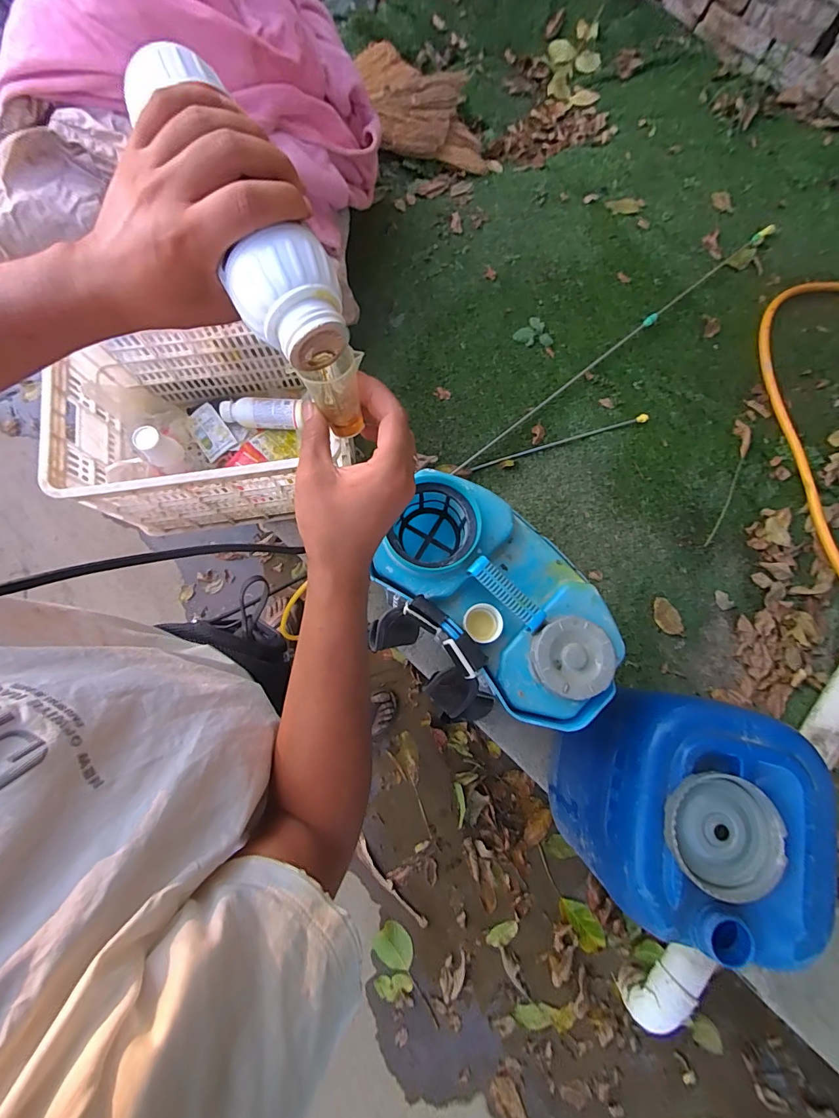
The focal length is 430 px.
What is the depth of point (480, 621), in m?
0.538
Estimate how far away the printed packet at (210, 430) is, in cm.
106.7
